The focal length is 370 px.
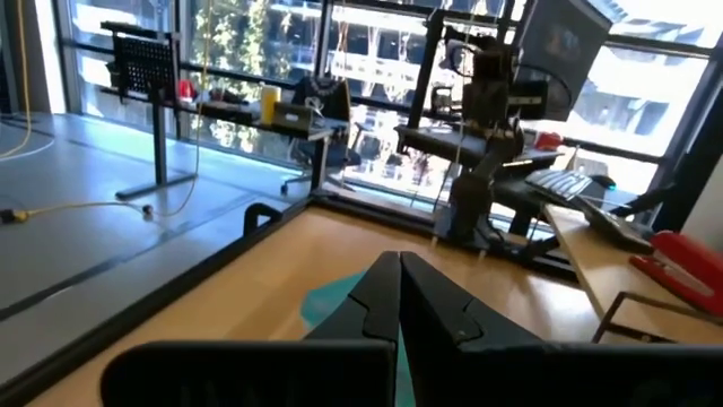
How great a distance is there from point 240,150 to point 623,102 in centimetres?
345.2

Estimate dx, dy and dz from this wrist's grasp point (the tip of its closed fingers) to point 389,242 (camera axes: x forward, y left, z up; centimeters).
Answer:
(67.8, -4.3, -5.5)

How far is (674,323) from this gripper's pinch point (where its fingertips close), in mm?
420

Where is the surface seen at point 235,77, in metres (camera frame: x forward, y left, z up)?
(3.566, 1.262, 1.274)

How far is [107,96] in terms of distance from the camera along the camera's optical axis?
420.8 centimetres

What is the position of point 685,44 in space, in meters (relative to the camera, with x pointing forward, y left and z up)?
(2.565, -2.268, 1.153)

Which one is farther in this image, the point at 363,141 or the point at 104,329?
the point at 363,141

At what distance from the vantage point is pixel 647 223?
0.692 m

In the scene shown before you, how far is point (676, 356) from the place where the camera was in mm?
35

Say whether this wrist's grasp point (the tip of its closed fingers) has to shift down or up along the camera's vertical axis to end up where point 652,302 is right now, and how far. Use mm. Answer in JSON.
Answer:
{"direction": "down", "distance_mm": 85}

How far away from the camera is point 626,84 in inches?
109.02

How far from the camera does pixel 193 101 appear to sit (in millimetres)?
2353

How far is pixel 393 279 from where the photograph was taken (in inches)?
3.35

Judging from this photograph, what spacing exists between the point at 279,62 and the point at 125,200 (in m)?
1.775

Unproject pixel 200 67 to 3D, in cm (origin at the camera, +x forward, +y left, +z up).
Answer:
(363.2, 163.9, 140.3)

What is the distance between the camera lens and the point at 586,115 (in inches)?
114.48

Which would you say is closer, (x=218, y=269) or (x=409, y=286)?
(x=409, y=286)

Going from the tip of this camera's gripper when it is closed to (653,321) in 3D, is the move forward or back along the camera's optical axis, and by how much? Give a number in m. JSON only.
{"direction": "forward", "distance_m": 0.264}

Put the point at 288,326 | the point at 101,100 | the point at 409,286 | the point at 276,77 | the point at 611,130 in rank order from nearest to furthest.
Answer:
the point at 409,286 < the point at 288,326 < the point at 611,130 < the point at 276,77 < the point at 101,100

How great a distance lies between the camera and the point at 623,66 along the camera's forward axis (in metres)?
2.734

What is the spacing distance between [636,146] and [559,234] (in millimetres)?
3006

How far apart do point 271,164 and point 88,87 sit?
250.1 cm

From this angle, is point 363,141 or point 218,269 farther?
point 363,141

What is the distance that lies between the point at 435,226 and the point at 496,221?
27.8 cm

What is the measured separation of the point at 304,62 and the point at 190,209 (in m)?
1.656

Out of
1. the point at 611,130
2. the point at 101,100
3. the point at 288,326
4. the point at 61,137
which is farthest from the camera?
the point at 101,100

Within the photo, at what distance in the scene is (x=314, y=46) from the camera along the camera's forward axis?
328.1 centimetres
